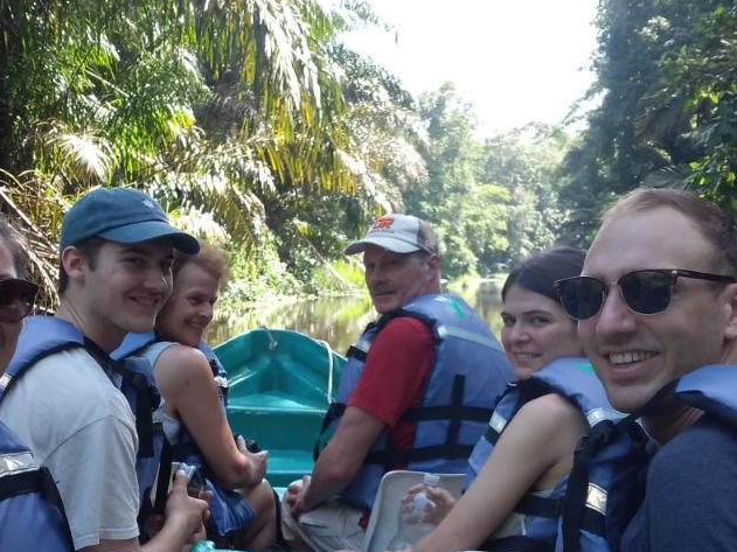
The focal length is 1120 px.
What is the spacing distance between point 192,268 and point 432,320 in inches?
32.4

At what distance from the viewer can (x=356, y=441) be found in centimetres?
331

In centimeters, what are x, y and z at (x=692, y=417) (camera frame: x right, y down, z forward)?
(45, 20, 159)

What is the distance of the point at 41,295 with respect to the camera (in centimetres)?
1057

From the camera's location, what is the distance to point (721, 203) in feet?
26.9

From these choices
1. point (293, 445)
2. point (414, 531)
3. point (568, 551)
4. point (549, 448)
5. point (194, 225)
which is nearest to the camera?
point (568, 551)

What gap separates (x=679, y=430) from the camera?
160 cm

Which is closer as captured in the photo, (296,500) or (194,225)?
(296,500)

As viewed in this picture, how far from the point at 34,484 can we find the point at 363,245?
2.33m

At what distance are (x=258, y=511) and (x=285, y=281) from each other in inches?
966

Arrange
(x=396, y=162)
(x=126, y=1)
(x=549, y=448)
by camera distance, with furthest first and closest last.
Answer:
1. (x=396, y=162)
2. (x=126, y=1)
3. (x=549, y=448)

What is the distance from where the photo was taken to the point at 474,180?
79.7 meters

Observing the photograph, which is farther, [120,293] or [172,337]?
[172,337]

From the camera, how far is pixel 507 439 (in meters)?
2.40

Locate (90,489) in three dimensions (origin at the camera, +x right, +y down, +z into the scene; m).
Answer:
(-0.55, 0.43, 2.19)

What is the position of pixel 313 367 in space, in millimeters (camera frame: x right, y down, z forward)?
(-344, 569, 6967)

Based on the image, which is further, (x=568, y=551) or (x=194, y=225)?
(x=194, y=225)

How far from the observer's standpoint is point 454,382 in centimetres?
333

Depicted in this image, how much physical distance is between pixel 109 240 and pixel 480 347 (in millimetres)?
1252

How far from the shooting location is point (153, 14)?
36.7 ft

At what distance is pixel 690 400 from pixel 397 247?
2356 millimetres

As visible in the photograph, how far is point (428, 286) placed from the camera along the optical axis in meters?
3.80

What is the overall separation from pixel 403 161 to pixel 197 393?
97.0 feet
